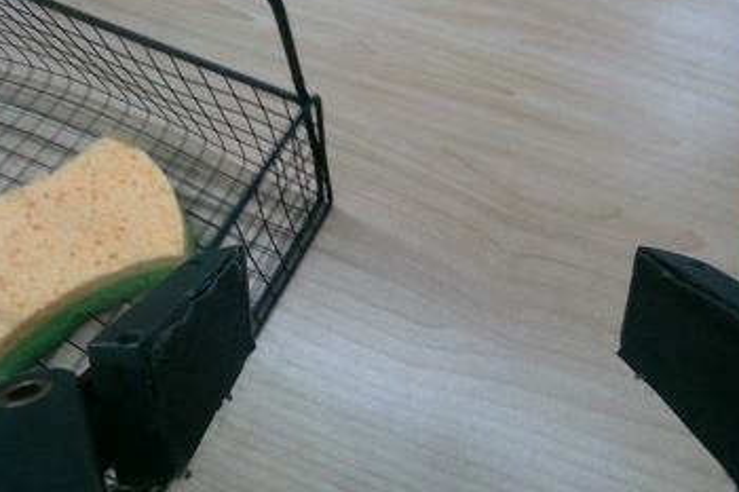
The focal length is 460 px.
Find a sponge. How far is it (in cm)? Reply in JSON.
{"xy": [53, 248], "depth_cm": 18.4}
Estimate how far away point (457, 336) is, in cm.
20.3
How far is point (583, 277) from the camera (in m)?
0.219
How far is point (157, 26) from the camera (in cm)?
29.0
